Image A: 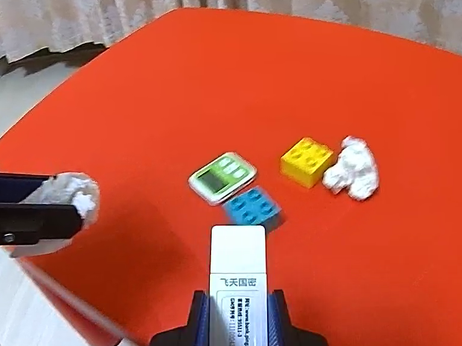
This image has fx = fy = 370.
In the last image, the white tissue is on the right.
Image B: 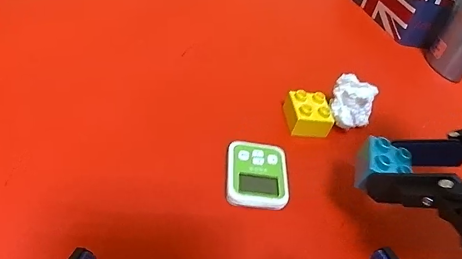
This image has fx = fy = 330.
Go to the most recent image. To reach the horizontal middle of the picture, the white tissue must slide left.
